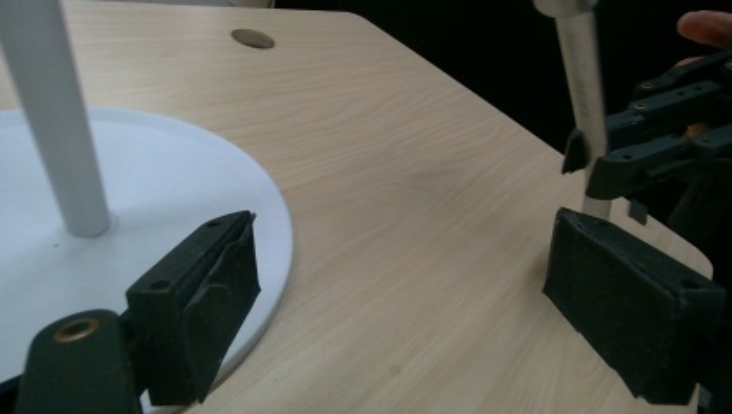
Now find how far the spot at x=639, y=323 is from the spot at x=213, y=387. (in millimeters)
165 mm
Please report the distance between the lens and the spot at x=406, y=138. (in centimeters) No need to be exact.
38 cm
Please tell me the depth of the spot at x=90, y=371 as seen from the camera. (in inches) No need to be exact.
2 in
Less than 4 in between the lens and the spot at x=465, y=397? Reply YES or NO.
NO
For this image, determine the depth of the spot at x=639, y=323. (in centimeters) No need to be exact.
7 cm
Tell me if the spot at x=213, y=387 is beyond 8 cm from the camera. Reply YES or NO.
YES
